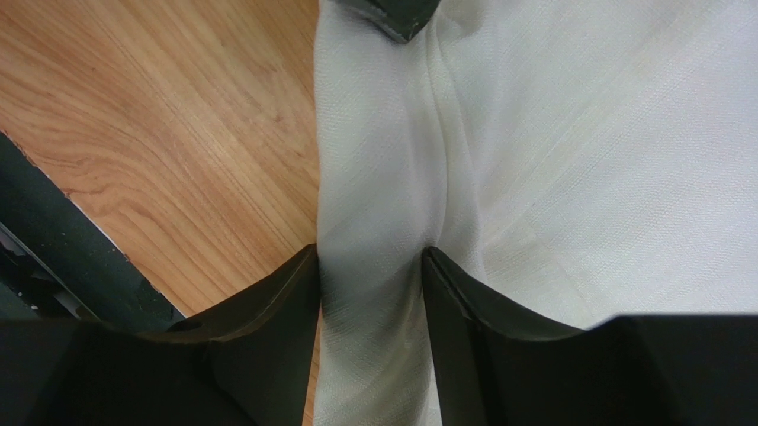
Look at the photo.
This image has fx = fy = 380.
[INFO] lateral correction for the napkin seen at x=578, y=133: right
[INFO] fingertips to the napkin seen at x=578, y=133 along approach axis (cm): 3.9
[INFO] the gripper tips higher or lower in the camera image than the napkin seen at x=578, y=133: lower
